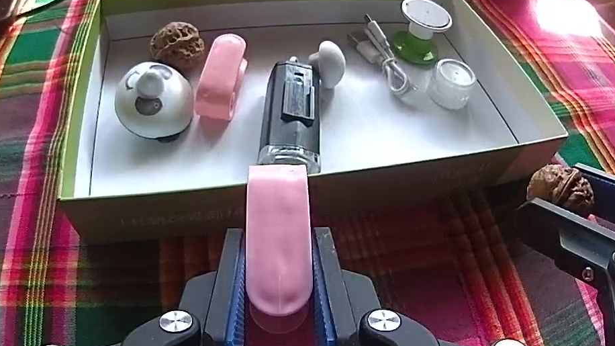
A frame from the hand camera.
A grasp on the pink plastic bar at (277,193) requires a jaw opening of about 0.7 inches.
